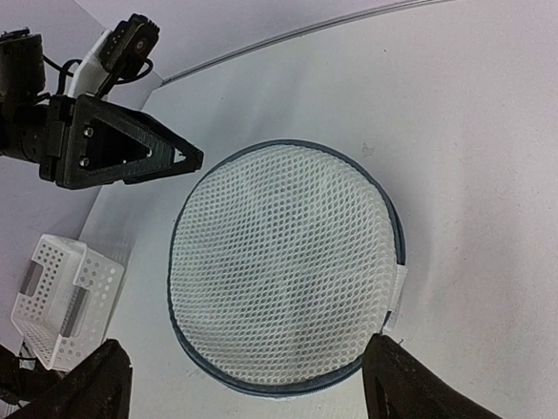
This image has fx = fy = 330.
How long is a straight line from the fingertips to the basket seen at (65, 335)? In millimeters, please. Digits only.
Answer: 428
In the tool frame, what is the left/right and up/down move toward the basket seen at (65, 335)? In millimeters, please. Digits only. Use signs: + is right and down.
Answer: -262, 270
